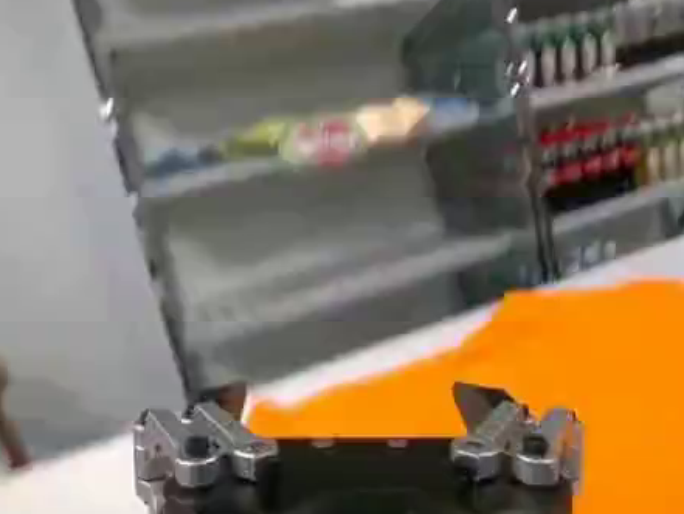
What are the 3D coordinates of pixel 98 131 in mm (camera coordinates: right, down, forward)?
(-653, -336, 1343)

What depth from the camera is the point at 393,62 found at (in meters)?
1.364

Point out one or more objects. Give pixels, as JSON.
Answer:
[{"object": "orange shirt", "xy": [630, 378]}]

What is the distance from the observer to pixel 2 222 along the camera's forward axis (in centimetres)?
131.1

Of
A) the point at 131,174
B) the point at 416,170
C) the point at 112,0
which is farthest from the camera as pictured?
the point at 416,170

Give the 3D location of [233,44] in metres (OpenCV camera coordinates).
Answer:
(-0.253, -0.492, 1.180)

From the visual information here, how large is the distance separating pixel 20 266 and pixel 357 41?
42.19 inches

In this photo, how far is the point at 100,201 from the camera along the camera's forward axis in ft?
4.471

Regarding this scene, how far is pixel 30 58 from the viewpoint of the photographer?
128.9cm

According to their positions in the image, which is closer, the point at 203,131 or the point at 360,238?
the point at 203,131

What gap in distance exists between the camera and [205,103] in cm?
121.6

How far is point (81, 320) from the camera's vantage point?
4.500ft

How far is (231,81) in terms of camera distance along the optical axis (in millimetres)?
1243

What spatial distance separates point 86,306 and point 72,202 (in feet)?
0.936

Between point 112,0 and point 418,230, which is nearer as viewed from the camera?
point 112,0

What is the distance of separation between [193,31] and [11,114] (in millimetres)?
606

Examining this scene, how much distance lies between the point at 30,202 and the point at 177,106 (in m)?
0.505

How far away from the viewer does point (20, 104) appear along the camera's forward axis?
129.8 cm
